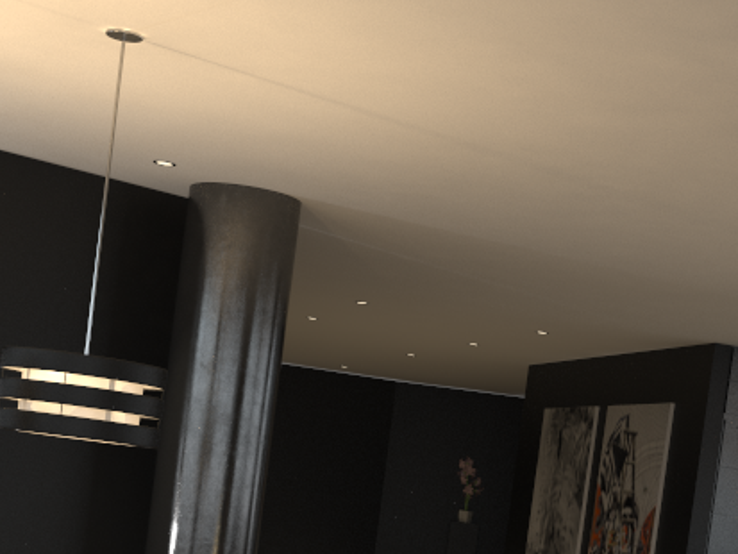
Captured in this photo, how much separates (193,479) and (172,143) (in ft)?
5.29

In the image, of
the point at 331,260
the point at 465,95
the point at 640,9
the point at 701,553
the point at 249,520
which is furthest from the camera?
the point at 701,553

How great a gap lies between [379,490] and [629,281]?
10.3m

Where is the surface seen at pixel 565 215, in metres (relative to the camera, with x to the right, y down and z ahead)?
(0.90, -0.28, 7.38)

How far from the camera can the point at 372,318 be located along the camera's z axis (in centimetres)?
1276

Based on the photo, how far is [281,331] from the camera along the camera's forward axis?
308 inches

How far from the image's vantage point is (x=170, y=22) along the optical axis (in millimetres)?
5164

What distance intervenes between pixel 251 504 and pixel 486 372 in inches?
349

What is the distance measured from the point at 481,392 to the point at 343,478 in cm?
196

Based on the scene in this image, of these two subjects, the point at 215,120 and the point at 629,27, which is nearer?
the point at 629,27

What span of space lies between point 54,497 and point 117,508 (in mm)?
349

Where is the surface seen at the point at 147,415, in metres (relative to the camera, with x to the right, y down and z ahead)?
(-0.71, 0.44, 5.10)

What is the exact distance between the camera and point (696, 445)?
11235 millimetres

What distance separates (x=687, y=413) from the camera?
37.6 feet

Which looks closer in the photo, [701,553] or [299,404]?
[701,553]

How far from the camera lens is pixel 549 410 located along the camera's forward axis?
14.0 m

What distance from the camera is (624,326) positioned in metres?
11.1

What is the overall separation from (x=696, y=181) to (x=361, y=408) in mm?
12911

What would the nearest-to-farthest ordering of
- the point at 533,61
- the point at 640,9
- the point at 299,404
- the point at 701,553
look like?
the point at 640,9, the point at 533,61, the point at 701,553, the point at 299,404

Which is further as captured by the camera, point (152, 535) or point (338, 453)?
point (338, 453)

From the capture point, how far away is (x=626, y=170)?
6.31 m

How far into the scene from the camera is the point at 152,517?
7672 mm

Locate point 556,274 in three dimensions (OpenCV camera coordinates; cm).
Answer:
(107, -1, 916)
